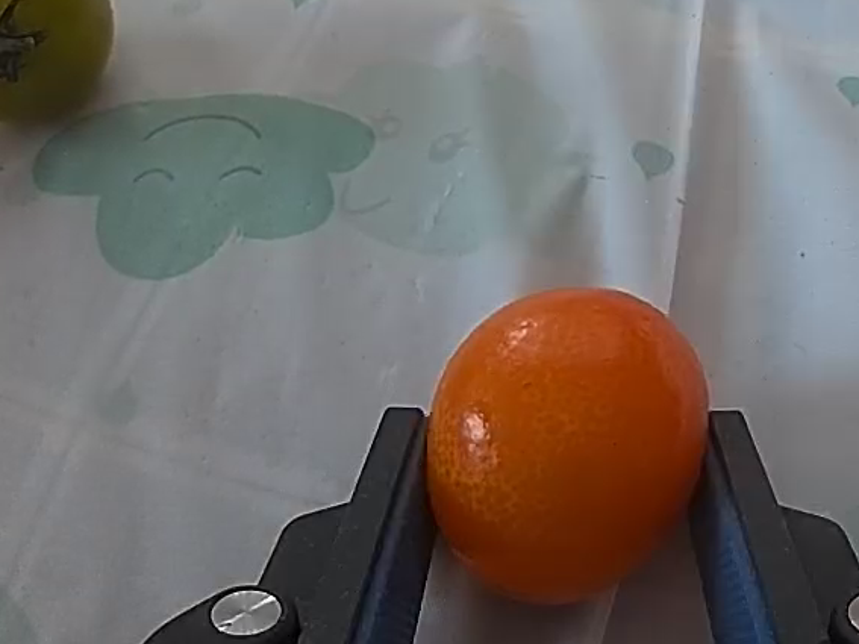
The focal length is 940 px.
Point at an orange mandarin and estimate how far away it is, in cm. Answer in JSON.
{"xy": [565, 446], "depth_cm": 10.1}
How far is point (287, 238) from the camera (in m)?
0.155
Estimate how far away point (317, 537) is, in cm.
9.2
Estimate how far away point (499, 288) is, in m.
0.148
